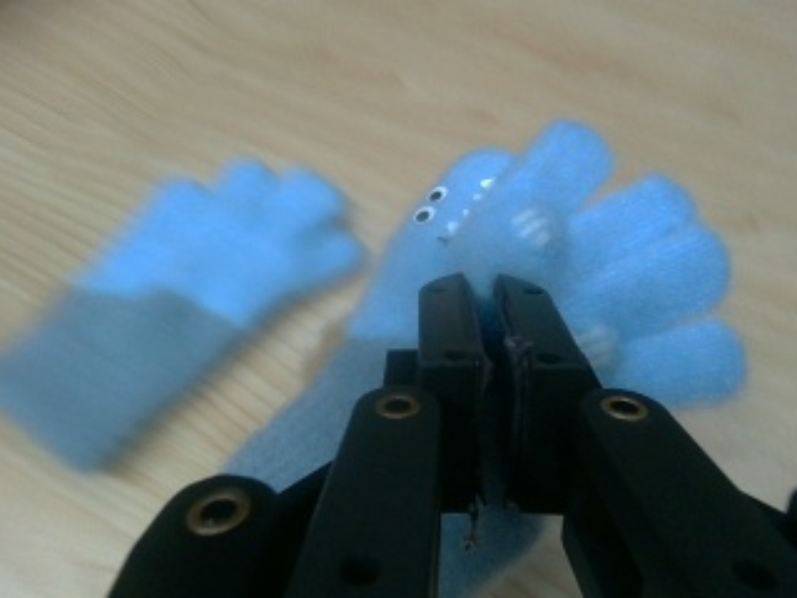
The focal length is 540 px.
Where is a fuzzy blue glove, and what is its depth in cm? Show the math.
Position in the image: (230, 247)
Opposite edges: (13, 420), (320, 177)
Size in pixels = √((320 - 13)² + (420 - 177)²) = 392 px
True size ≈ 12.9 cm
Depth = focal length × true size / size in pixels = 540 × 12.9 / 392 = 17.8 cm
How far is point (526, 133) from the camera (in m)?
0.241
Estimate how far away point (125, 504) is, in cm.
16.3
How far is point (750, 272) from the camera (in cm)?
20.5
